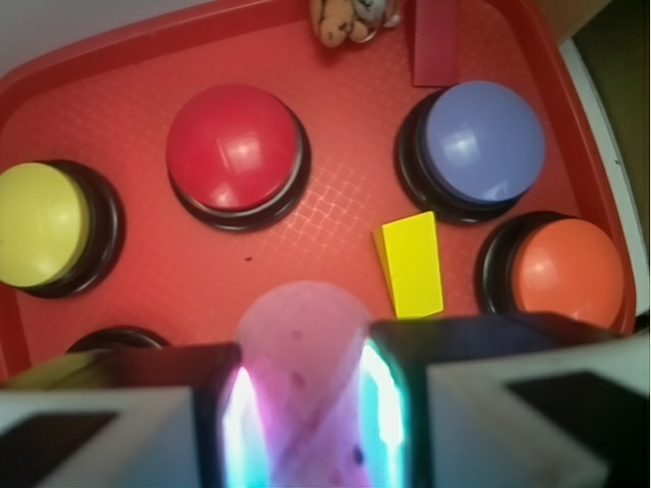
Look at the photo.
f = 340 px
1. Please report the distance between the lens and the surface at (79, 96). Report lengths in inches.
8 inches.
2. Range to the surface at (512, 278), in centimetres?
18 centimetres.
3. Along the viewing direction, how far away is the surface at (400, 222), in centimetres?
18 centimetres.
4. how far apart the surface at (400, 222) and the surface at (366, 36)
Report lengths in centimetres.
13 centimetres.
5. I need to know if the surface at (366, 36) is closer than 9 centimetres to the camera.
No.
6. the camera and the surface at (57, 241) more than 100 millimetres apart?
Yes.
